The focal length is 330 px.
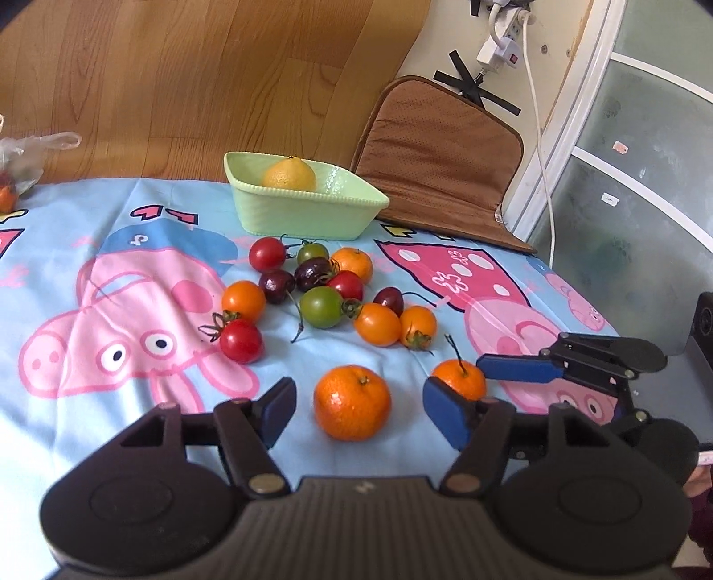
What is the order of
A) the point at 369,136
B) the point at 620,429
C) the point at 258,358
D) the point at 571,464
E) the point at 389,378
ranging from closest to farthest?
1. the point at 571,464
2. the point at 620,429
3. the point at 258,358
4. the point at 389,378
5. the point at 369,136

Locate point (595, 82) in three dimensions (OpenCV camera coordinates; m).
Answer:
(0.506, -0.491, 0.468)

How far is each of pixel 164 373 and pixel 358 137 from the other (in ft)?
1.560

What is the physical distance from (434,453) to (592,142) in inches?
28.58

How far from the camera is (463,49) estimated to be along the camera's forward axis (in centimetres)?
43.6

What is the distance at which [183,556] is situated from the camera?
0.036 m

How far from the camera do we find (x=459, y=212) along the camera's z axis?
0.615m

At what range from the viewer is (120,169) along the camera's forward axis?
343 mm

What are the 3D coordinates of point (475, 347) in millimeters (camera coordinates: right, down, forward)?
(93, 35, 269)

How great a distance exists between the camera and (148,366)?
0.502 feet

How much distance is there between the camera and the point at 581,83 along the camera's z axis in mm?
498

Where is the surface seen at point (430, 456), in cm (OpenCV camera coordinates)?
(3.8, 8.6, 17.4)

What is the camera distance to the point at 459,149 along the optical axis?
0.554 meters

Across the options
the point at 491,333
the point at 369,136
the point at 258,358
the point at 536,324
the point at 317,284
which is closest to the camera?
the point at 258,358

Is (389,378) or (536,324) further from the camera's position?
(536,324)

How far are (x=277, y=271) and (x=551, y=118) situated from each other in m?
0.734

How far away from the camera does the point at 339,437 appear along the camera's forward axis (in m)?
0.158

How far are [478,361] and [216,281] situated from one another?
19.9 cm

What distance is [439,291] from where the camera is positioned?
12.97 inches

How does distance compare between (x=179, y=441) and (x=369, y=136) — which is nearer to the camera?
(x=179, y=441)

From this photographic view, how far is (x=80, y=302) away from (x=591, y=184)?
0.822m

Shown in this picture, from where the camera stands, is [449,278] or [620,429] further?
[449,278]

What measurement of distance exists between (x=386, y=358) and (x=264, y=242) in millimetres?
131
